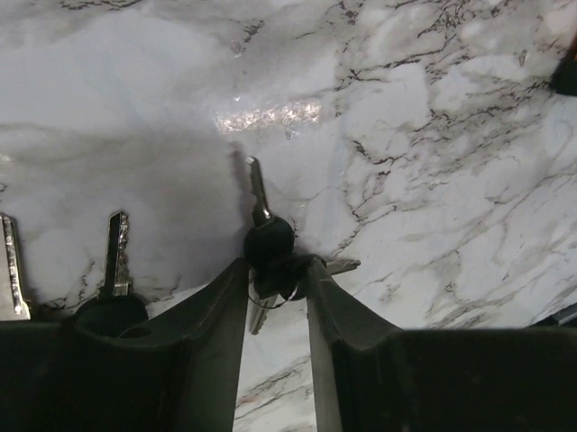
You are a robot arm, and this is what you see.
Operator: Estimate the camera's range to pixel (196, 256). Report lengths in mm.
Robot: 139 millimeters
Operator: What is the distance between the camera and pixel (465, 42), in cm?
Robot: 14.2 centimeters
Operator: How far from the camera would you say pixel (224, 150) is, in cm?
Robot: 12.1 centimeters
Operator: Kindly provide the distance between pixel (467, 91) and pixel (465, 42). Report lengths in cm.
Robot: 2.2 centimeters
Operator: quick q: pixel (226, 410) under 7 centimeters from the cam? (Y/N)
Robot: N
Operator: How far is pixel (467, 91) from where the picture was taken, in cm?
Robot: 15.7 centimeters
